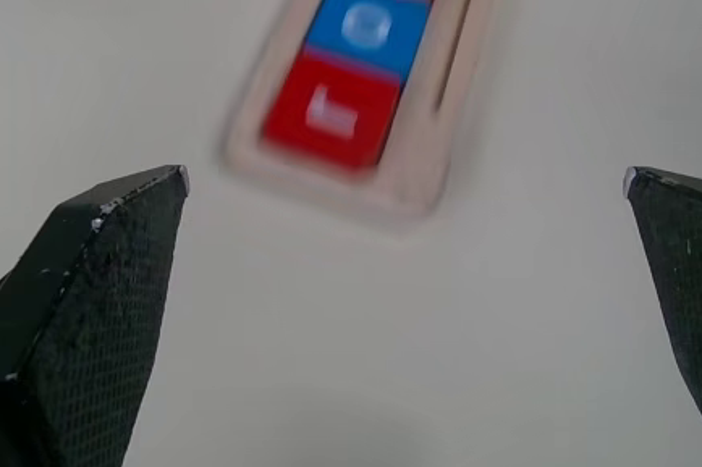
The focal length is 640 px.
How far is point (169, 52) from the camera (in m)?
0.181
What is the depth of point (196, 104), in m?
0.173
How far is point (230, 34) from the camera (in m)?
0.187
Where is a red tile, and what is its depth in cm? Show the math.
Position in the image: (332, 113)
Opposite edges: (280, 94), (387, 130)
Apparent size = √((387 - 280)² + (130 - 94)²) = 113 px
Real size ≈ 3.0 cm
Distance = focal length × real size / apparent size = 640 × 3.0 / 113 = 17.0 cm
